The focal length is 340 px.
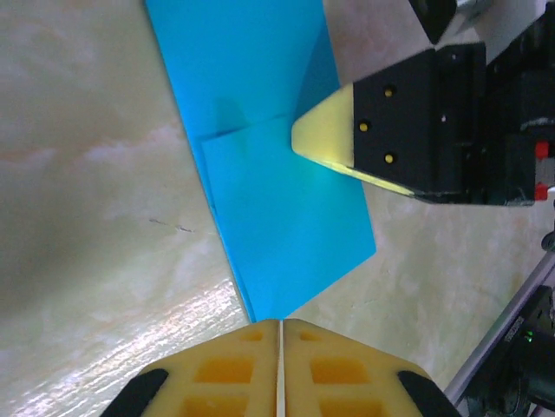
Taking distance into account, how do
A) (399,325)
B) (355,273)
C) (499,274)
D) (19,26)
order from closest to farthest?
(19,26)
(355,273)
(399,325)
(499,274)

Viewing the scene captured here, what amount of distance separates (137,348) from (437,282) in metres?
0.23

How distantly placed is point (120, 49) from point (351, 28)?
132 mm

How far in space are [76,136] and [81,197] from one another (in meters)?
0.02

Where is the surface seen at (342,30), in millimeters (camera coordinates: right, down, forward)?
(37, -101, 192)

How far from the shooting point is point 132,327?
133 millimetres

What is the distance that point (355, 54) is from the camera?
0.20 meters

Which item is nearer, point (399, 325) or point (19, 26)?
point (19, 26)

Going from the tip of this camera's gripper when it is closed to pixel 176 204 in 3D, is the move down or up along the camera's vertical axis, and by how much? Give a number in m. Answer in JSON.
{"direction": "up", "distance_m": 0.031}

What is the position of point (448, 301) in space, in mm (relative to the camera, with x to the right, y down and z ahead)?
(142, 77, 280)

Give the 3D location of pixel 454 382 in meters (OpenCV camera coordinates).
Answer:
(0.155, 0.152, 0.294)

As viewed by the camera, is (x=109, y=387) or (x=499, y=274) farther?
(x=499, y=274)

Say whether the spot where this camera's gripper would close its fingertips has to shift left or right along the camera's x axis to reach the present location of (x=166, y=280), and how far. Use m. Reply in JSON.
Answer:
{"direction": "left", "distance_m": 0.047}

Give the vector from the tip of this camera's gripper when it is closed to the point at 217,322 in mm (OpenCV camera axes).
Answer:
(-29, 22, 60)

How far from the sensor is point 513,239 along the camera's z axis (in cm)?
35.6

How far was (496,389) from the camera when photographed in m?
0.32

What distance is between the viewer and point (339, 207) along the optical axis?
7.78 inches

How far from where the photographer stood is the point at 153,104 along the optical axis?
13.4 cm

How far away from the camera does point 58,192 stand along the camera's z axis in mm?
116

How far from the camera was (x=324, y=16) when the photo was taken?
184 millimetres

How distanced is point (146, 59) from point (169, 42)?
12 mm

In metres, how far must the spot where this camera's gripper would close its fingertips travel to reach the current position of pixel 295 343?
0.02

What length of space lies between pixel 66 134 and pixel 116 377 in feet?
0.30

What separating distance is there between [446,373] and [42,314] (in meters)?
0.30

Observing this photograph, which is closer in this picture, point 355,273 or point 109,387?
point 109,387

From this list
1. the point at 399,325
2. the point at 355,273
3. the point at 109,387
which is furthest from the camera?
the point at 399,325

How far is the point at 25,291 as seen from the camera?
0.11m
